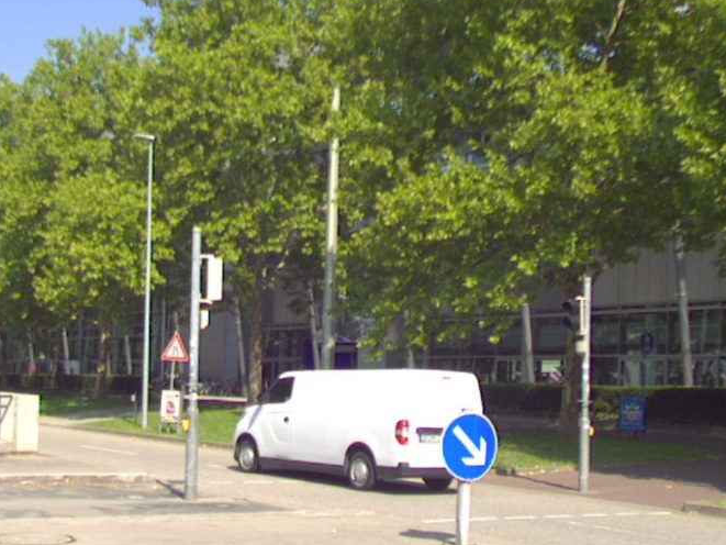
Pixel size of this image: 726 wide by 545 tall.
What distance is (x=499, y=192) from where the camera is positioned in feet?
78.3

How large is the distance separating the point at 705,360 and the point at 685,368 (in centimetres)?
679

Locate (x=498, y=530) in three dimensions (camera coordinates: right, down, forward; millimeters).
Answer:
(1611, 3040, 13385)

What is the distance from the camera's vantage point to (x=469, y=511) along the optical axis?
1525 centimetres

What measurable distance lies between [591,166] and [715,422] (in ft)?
44.4

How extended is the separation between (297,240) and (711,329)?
82.2 ft

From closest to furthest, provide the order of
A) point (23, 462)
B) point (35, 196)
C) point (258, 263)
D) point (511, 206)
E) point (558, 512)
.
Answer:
1. point (558, 512)
2. point (23, 462)
3. point (511, 206)
4. point (258, 263)
5. point (35, 196)

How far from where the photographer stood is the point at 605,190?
25375mm

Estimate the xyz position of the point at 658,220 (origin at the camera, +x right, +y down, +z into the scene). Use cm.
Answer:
(628, -105, 2483)

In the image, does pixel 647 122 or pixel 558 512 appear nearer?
pixel 558 512

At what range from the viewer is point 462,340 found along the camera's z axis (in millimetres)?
25510

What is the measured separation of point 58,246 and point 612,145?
21740 millimetres

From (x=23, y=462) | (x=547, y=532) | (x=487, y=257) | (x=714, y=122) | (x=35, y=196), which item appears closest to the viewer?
(x=547, y=532)

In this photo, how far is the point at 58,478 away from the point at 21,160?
31.3 meters

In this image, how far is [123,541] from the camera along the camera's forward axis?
9208 millimetres

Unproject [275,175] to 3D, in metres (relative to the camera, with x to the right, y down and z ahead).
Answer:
(-3.07, -3.19, 37.43)

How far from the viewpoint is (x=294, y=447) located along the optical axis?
1846cm

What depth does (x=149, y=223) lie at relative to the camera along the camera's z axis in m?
36.6

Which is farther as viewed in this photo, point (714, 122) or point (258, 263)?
point (258, 263)

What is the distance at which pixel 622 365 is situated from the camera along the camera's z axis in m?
52.2

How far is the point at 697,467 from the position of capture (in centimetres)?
2392

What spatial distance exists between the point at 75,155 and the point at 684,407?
24.8 metres

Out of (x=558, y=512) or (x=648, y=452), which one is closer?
(x=558, y=512)
